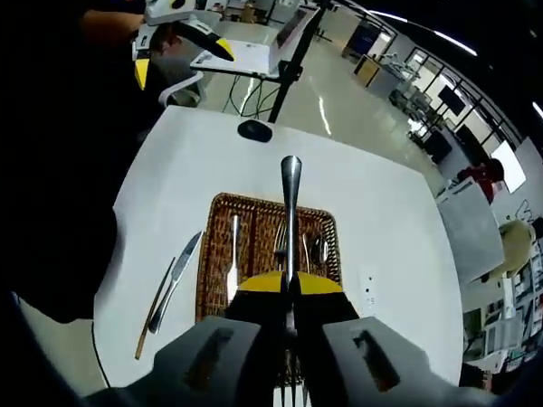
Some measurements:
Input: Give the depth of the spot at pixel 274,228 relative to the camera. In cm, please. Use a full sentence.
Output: The spot at pixel 274,228 appears at a camera distance of 40.1 cm.
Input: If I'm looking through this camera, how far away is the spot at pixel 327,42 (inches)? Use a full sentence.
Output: The camera is separated from the spot at pixel 327,42 by 173.3 in.
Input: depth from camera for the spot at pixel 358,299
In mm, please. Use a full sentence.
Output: From where the picture was taken, the spot at pixel 358,299 is about 368 mm away.
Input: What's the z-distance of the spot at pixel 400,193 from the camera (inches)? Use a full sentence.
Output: Relative to the camera, the spot at pixel 400,193 sits at a depth of 24.3 in.
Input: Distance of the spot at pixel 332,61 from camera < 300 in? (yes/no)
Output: Yes
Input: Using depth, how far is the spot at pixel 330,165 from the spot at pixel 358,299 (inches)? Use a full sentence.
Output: The distance of the spot at pixel 330,165 from the spot at pixel 358,299 is about 15.7 in.
